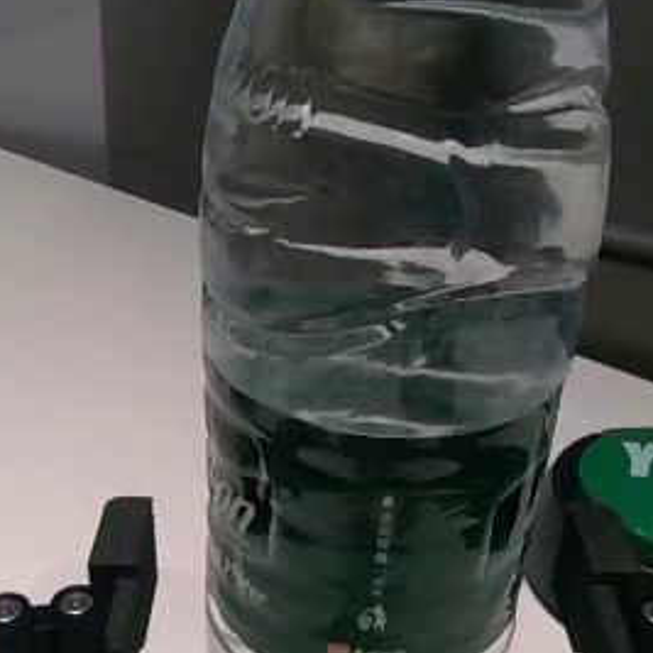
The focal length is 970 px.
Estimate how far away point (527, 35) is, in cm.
12.0
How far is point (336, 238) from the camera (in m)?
0.129
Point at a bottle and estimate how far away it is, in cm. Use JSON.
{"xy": [404, 160], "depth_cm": 12.3}
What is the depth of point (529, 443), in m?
0.154
